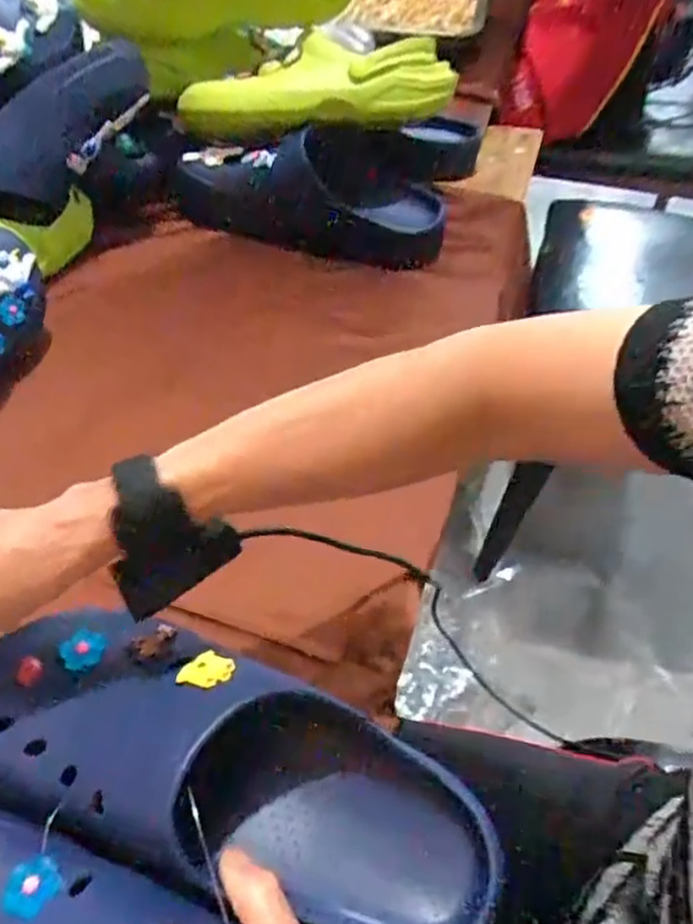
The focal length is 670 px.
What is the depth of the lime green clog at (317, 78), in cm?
70.7
